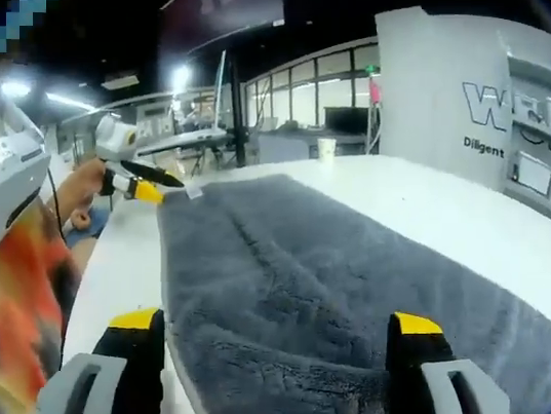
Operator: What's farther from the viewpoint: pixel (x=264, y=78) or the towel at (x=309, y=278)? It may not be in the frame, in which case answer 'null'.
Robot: pixel (x=264, y=78)
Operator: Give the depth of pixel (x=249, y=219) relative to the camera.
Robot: 34.3 cm
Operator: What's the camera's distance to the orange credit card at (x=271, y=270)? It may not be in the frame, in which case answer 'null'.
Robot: null
